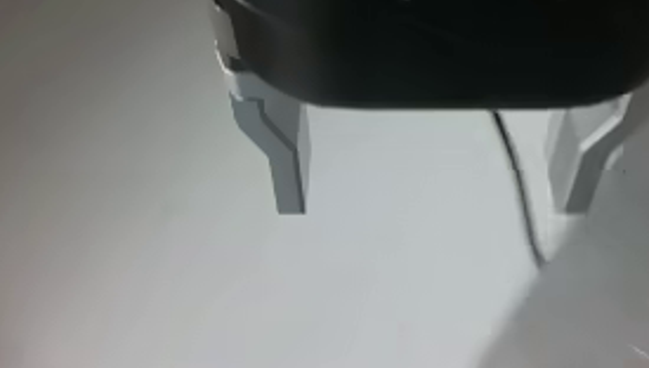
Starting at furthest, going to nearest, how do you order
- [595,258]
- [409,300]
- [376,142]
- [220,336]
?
1. [376,142]
2. [220,336]
3. [409,300]
4. [595,258]

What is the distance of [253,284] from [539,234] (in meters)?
0.135

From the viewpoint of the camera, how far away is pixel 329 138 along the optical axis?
15.17 inches

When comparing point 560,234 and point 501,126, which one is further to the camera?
point 501,126

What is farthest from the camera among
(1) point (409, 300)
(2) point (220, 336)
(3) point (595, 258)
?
(2) point (220, 336)

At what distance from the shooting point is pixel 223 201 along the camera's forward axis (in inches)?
15.19

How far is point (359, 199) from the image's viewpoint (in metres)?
0.353

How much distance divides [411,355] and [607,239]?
94 millimetres

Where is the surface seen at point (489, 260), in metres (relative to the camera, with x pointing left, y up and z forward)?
(-0.071, -0.033, 0.306)

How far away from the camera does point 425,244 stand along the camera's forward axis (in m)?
0.323

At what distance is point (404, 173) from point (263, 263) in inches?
3.22

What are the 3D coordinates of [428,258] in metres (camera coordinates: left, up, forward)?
(-0.046, -0.033, 0.319)

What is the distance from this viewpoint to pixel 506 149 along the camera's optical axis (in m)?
0.338

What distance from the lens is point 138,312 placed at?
1.187 feet

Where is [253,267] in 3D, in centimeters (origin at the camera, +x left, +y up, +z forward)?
(3.4, -4.1, 35.2)

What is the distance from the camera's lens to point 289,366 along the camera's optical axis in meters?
0.313

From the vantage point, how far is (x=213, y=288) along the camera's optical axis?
353mm

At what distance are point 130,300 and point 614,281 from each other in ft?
0.756

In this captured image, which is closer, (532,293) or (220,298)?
(532,293)

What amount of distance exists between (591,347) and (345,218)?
5.14 inches

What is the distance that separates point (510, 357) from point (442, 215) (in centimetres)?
7.7

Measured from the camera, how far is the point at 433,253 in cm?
31.9

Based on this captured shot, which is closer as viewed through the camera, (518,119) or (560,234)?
(560,234)
